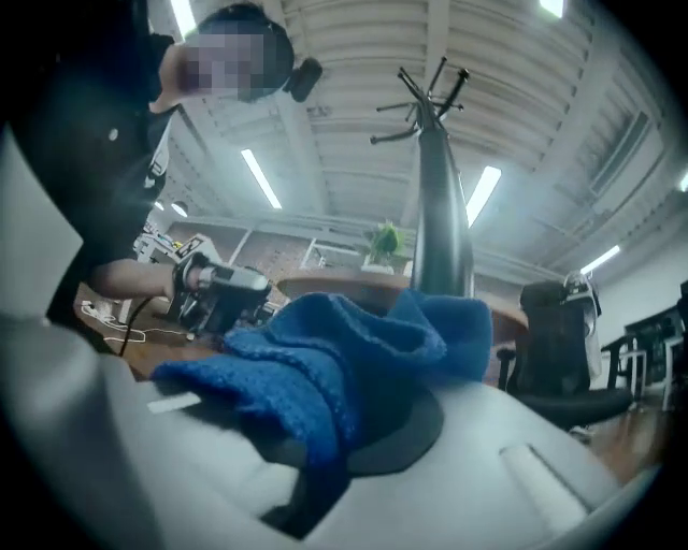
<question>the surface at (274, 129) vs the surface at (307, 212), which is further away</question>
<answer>The surface at (307, 212).</answer>
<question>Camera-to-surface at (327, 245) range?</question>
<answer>About 3.49 metres.</answer>
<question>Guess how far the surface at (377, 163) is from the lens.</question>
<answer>About 2.19 metres.</answer>
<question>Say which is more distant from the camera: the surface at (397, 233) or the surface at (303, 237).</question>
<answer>The surface at (303, 237).</answer>
